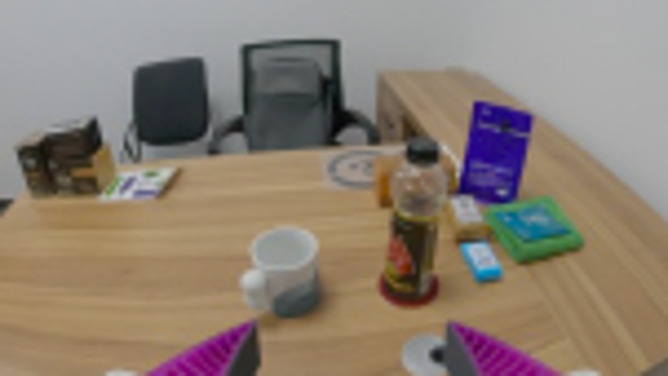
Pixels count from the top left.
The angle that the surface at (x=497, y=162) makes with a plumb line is 12 degrees.
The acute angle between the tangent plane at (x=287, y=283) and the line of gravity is 1 degree.
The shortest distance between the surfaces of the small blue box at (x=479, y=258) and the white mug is 23.2 cm.
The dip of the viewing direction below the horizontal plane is 31 degrees.
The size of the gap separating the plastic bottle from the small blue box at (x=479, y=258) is 8.1 cm.
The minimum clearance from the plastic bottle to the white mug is 8.8 cm.
